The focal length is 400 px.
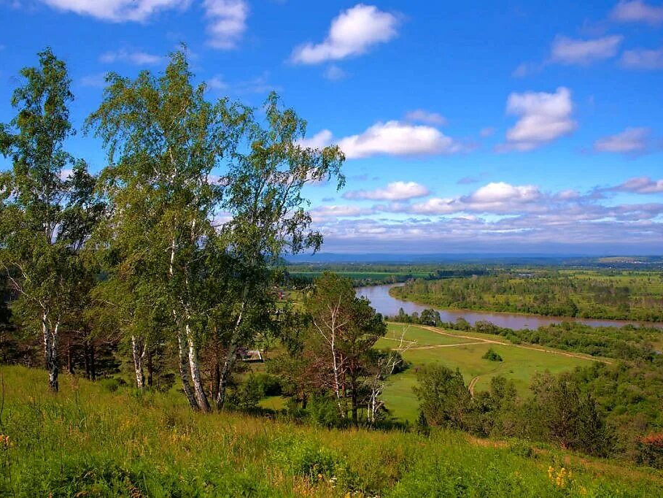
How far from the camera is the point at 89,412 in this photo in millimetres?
7728

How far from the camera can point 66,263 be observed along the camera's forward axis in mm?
12747

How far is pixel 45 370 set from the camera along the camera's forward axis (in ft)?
63.5

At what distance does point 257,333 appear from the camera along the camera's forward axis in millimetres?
12242

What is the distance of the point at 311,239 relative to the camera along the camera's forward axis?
12.3 metres

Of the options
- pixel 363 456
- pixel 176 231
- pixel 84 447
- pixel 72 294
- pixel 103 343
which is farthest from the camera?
pixel 103 343

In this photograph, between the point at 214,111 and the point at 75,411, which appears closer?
the point at 75,411

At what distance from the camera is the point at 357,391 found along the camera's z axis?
2439cm

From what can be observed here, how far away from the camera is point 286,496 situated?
4.51 m

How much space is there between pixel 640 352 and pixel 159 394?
86229 millimetres

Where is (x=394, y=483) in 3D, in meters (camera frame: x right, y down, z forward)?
(0.98, 3.64, 6.26)

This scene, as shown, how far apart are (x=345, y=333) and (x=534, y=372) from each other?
54747 millimetres

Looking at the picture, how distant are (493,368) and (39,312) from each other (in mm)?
68335

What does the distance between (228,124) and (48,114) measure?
6650 mm

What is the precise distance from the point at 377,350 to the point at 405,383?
36281 mm

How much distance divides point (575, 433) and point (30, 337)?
37.6m

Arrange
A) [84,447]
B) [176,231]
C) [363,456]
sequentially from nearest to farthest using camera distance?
1. [84,447]
2. [363,456]
3. [176,231]

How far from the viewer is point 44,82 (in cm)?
1322

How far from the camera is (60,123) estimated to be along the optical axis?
13332 mm

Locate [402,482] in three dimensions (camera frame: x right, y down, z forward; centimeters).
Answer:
(102, 337, 580)

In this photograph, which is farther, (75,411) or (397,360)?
(397,360)

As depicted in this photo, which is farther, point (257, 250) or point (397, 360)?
point (397, 360)

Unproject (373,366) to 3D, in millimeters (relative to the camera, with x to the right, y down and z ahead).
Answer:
(2345, 6575, 22388)
